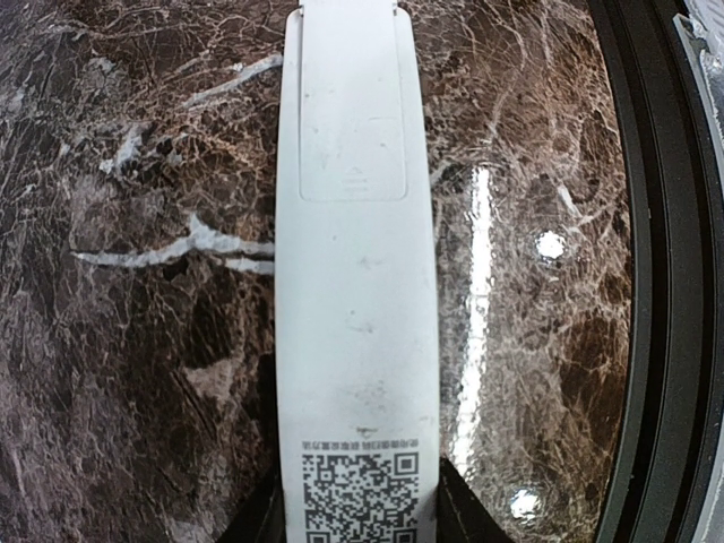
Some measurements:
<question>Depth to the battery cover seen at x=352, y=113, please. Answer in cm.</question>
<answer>Around 8.6 cm</answer>
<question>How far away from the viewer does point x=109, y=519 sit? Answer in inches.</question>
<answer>Around 3.6 in</answer>
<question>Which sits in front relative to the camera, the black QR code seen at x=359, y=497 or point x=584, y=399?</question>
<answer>The black QR code seen at x=359, y=497</answer>
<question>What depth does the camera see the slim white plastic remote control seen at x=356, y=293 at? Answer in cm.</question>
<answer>Around 8.1 cm</answer>
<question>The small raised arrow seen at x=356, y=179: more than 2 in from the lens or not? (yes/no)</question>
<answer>Yes</answer>
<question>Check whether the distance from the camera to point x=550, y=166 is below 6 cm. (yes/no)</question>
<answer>No</answer>
